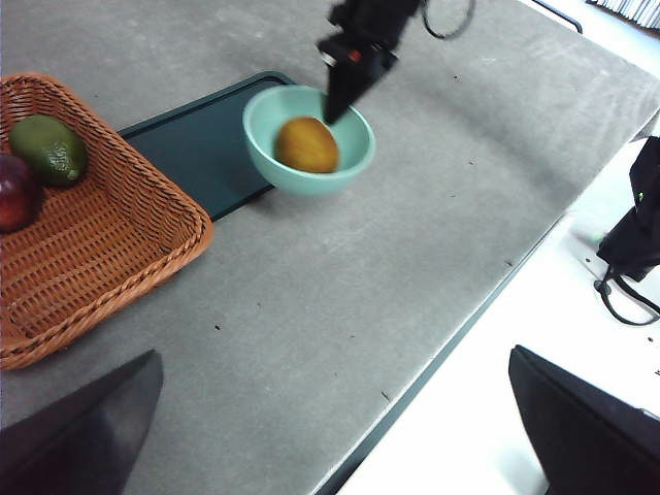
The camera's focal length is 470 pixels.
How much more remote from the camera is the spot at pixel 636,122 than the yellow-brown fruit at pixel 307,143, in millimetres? 275
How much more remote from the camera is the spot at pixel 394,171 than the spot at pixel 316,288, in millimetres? 124
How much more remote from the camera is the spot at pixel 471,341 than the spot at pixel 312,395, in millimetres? 59
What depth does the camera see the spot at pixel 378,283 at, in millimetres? 473
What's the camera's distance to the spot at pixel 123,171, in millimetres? 441
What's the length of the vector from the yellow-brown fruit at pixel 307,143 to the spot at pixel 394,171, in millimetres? 146
